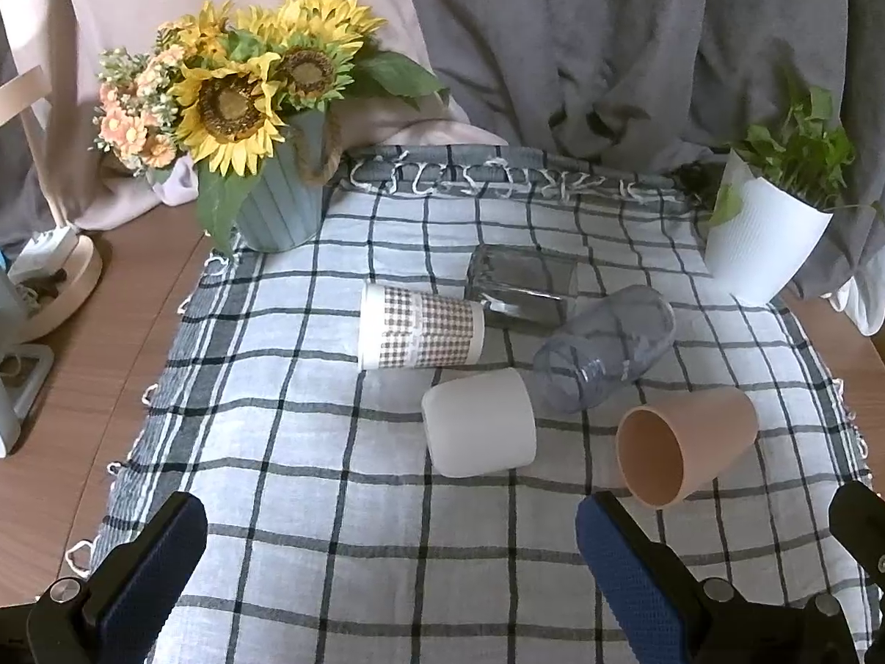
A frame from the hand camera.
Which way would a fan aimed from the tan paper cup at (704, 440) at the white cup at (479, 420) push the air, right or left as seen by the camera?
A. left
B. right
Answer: A. left
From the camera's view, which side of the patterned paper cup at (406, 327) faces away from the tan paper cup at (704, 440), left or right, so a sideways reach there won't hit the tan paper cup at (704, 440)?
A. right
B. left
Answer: B. left
